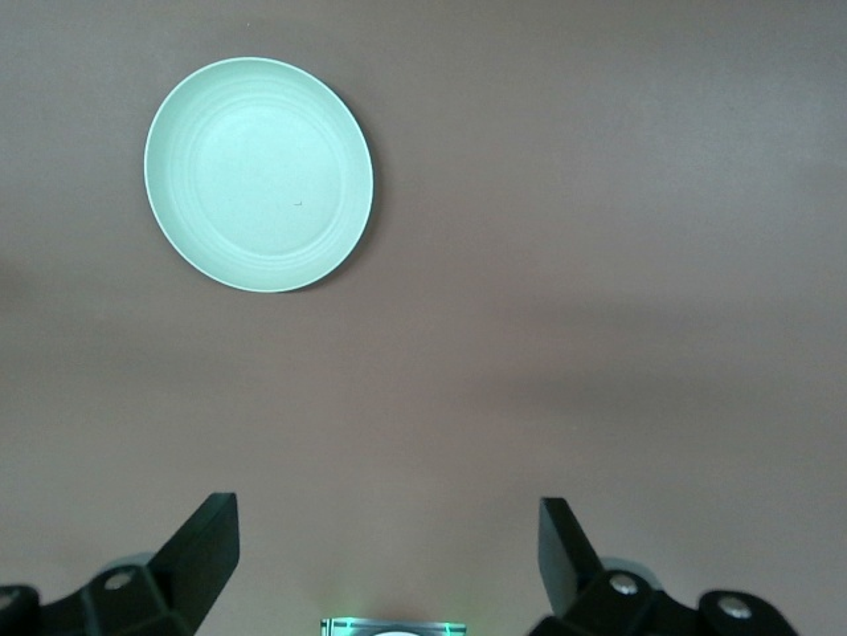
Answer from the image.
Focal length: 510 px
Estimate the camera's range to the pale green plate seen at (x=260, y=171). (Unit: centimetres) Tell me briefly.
Measured from the camera, the pale green plate seen at (x=260, y=171) is 52.4 cm away.
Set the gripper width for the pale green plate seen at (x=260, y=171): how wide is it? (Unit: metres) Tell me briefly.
The estimated width of the pale green plate seen at (x=260, y=171) is 0.230 m.
